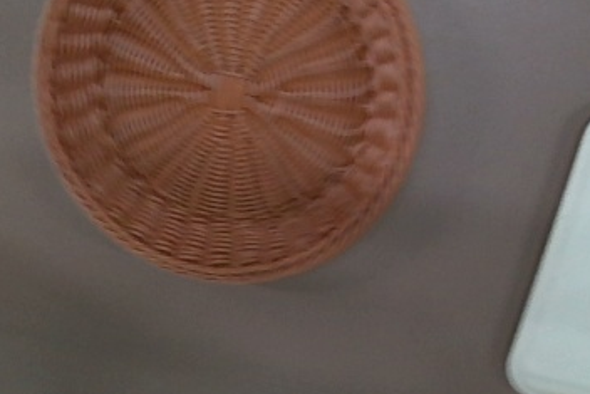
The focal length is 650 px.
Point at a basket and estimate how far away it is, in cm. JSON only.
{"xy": [230, 61], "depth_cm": 51.5}
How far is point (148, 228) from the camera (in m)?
0.530
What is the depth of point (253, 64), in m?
0.514
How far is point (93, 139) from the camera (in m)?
0.530
